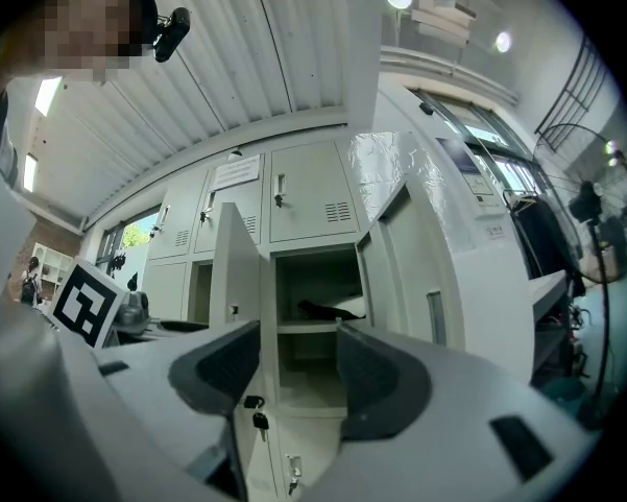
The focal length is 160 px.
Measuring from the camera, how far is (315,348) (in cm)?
66.5

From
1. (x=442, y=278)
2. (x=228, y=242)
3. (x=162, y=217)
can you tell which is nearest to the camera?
(x=442, y=278)

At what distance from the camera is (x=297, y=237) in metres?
0.444

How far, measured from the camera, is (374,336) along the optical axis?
0.223ft

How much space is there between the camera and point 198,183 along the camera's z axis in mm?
577

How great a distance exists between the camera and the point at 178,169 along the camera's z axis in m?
1.310

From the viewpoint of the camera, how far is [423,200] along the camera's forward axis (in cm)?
17.6

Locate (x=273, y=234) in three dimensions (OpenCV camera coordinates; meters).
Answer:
(-0.117, -0.049, 0.454)

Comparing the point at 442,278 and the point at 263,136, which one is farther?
the point at 263,136

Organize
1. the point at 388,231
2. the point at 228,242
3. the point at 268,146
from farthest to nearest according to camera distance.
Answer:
the point at 268,146
the point at 388,231
the point at 228,242

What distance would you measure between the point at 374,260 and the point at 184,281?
58.3 cm

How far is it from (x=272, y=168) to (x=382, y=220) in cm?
46.0

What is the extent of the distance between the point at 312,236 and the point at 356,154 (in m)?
0.462

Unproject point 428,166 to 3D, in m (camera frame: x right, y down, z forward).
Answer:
(0.516, -0.368, 0.577)

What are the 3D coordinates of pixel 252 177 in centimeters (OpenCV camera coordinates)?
(-22.4, -27.6, 53.4)

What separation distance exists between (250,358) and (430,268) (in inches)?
8.45

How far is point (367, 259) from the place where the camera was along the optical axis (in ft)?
1.262

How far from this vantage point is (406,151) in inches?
24.15

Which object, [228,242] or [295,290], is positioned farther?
[295,290]

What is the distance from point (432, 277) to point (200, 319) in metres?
0.634

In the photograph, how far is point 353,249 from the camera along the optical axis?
0.462 meters

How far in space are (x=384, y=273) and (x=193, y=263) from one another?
1.865ft

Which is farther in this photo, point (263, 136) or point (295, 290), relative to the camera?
point (263, 136)
